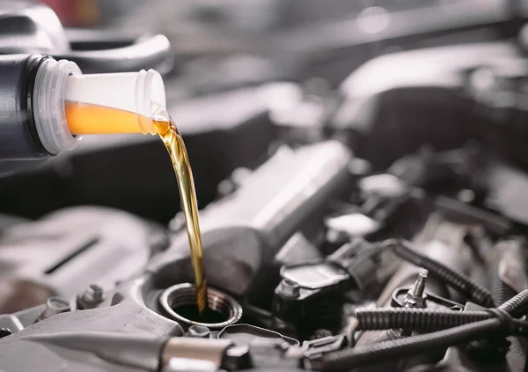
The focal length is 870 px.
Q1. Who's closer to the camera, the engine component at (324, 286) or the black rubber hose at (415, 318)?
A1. The black rubber hose

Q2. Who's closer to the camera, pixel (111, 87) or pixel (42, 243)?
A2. Pixel (111, 87)

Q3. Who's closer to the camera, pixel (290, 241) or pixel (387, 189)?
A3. Pixel (290, 241)

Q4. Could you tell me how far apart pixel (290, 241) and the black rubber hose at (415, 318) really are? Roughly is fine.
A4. 130 mm

